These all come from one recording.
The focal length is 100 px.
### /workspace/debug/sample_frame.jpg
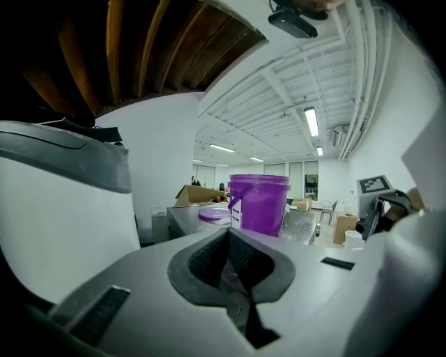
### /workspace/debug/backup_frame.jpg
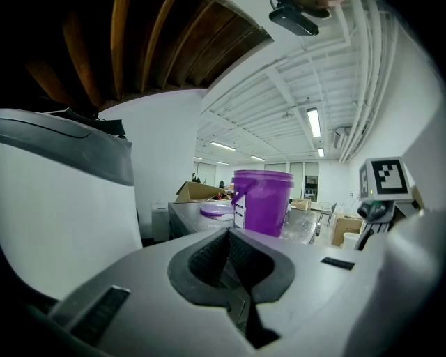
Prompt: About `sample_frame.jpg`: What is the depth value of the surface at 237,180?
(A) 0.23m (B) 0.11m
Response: A

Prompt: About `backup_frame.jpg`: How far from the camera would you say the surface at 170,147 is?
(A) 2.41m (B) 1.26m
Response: B

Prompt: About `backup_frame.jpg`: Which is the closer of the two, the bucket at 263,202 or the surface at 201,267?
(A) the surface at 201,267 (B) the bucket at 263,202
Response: A

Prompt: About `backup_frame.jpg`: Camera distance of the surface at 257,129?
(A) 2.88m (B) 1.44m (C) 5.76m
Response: A

